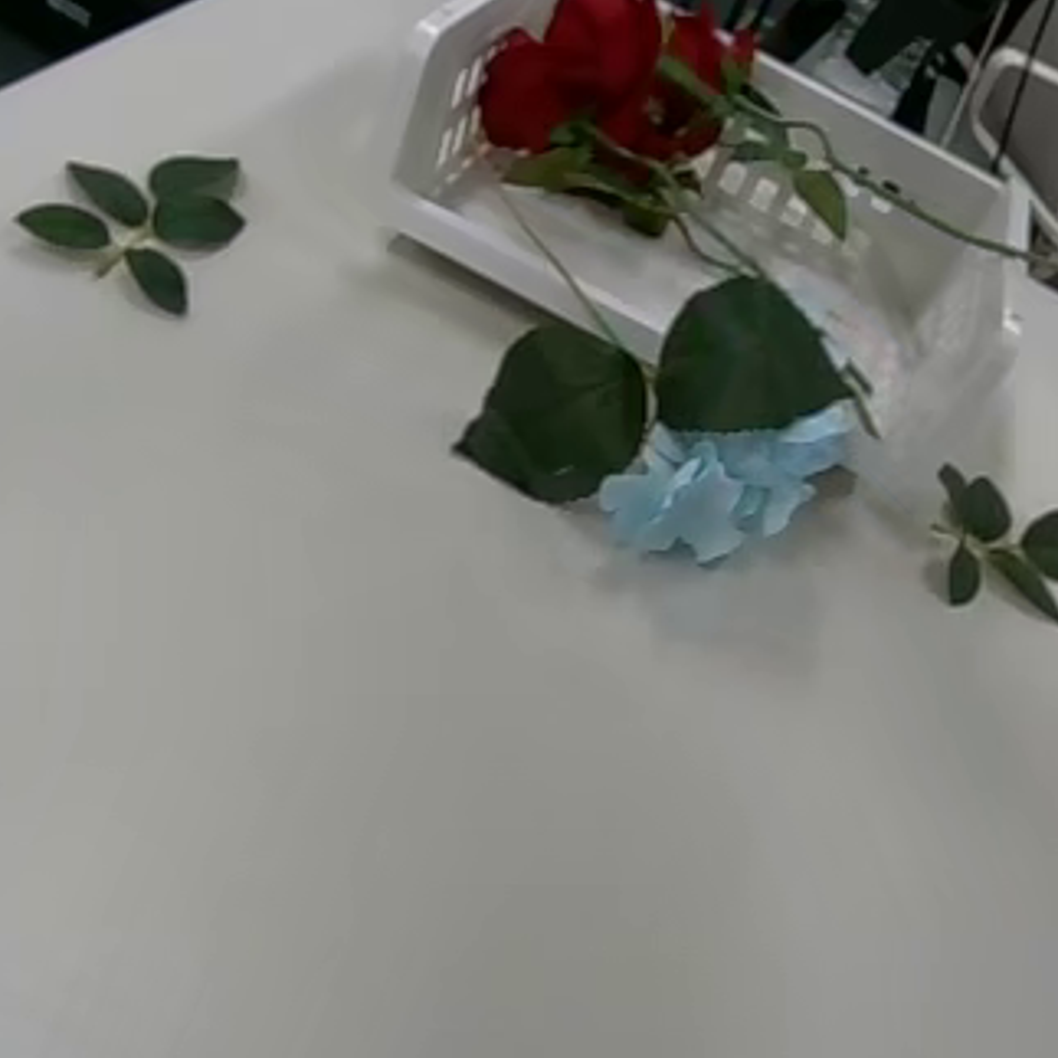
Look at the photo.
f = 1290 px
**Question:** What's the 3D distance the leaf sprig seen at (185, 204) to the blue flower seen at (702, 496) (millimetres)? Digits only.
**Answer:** 321

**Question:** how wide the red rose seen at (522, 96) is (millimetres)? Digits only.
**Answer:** 54

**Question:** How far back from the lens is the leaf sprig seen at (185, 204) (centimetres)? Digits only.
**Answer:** 68.6

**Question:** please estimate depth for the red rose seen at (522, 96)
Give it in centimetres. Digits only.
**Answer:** 79.0

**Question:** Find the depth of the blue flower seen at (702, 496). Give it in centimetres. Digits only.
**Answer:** 61.4

